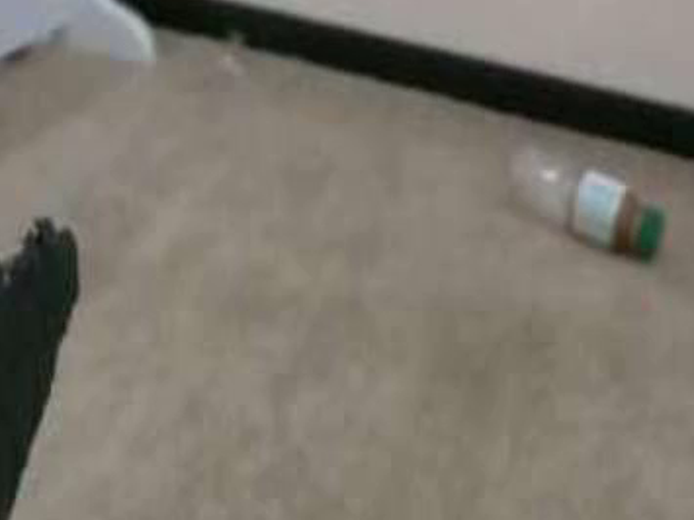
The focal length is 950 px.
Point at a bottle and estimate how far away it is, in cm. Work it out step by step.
Position in the image: (597, 208)
Endpoints: (511, 172), (661, 235)
Size in the image = √((661 − 511)² + (235 − 172)²) = 163 px
Real size ≈ 18.0 cm
Distance = focal length × real size / size in the image = 950 × 18.0 / 163 = 104.9 cm
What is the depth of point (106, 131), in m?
1.10
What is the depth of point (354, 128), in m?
1.17
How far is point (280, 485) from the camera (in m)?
0.69
